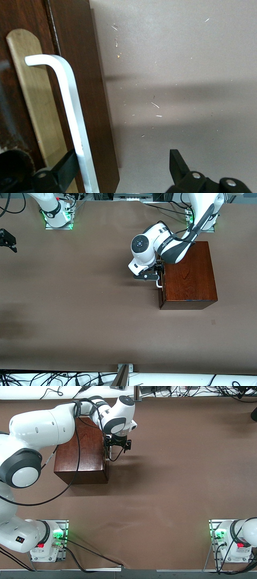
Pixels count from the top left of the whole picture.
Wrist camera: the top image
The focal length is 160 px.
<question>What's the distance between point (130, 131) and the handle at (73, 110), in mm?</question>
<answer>Roughly 181 mm in a straight line.</answer>
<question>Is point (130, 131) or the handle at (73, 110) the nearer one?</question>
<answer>The handle at (73, 110) is closest.</answer>
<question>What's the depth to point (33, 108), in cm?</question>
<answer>12.3 cm.</answer>
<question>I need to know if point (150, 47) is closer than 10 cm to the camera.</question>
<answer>No</answer>
